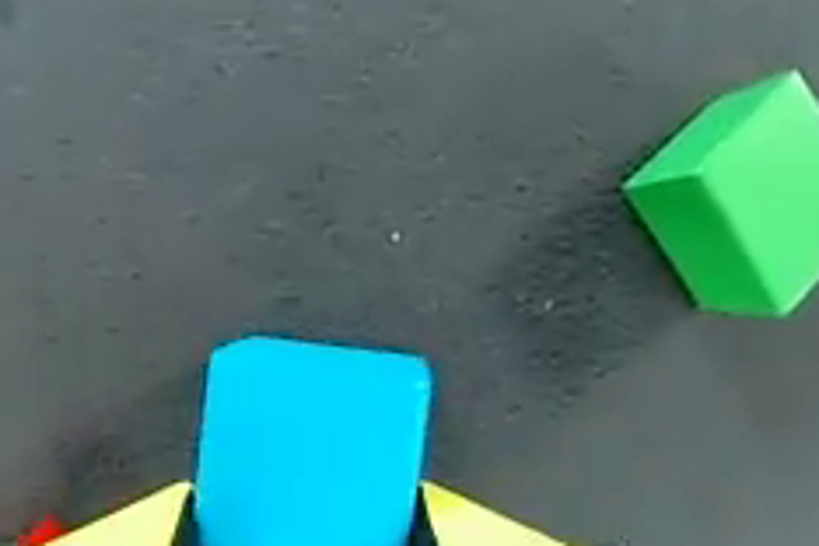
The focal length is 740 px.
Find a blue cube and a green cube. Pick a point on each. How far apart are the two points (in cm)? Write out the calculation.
Blue cube: pixel (313, 428), depth ≈ 9.9 cm
Green cube: pixel (754, 197), depth ≈ 9.9 cm
Difference across the image ≈ 7.6 cm
Depth difference = 9.9 − 9.9 = 0.0 cm
Total distance = √(difference across the image² + depth difference²) = √(7.6² + 0.0²) = 7.6 cm
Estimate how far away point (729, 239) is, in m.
0.102
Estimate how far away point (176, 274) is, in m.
0.129
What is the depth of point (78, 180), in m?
0.130
